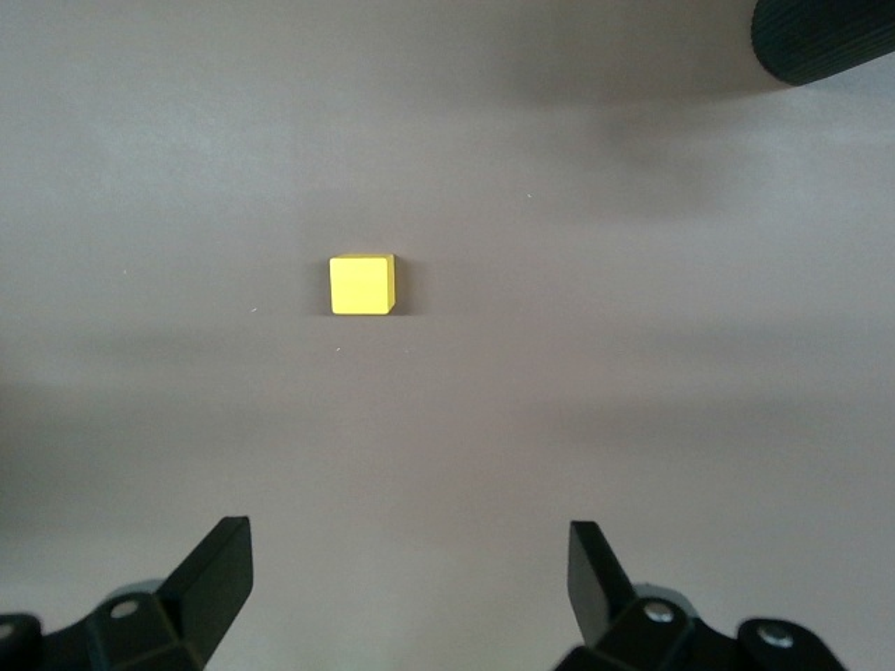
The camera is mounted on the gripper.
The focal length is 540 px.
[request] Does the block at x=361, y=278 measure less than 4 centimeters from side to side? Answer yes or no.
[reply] No
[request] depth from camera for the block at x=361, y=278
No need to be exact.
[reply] 47 centimeters
